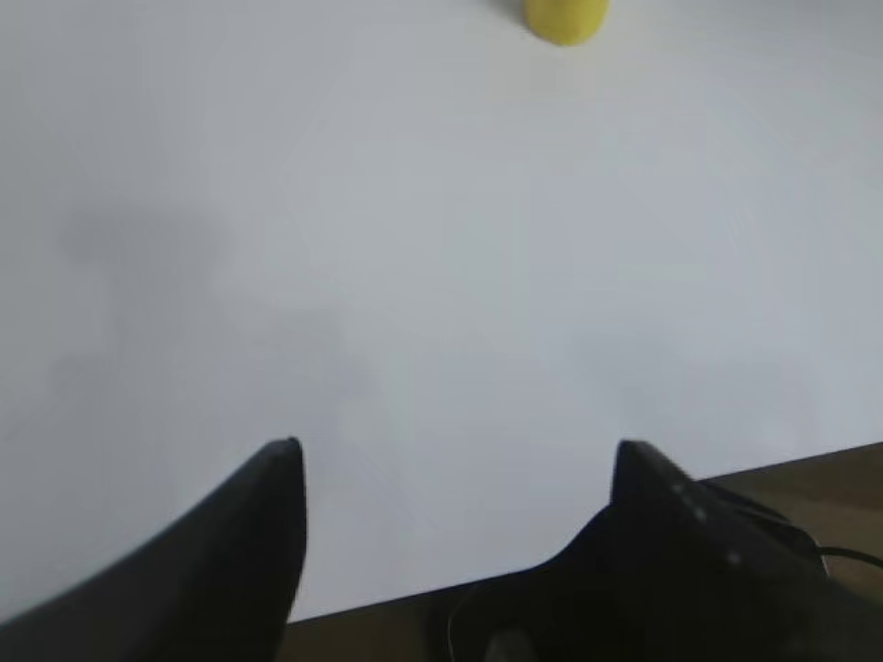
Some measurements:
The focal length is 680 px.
> If I want the fingers aimed exactly at the yellow cup, how do I shift them without going forward in cm?
6.1 centimeters right, then 8.8 centimeters up
> Tell me whether the jaws would still fall short of the yellow cup once pushed 40 centimeters along their axis.
Nope
